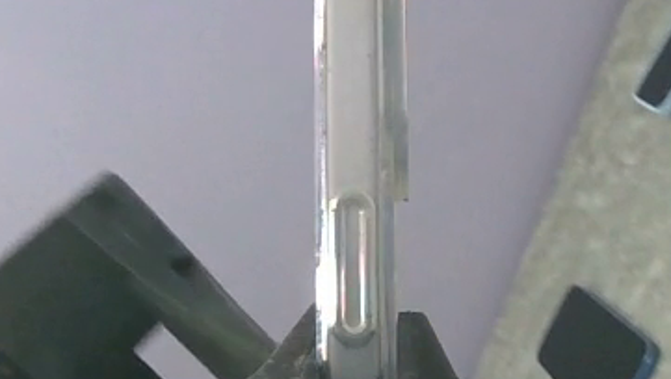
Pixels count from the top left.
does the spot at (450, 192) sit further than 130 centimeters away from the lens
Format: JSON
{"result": false}

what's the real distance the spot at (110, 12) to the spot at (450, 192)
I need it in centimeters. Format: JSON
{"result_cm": 37.2}

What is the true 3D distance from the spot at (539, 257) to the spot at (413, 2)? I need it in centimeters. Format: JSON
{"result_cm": 29.1}

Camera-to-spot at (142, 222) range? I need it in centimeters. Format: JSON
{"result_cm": 26.1}

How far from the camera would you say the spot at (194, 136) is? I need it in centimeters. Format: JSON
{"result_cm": 78.7}

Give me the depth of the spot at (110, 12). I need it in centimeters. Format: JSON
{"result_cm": 78.2}

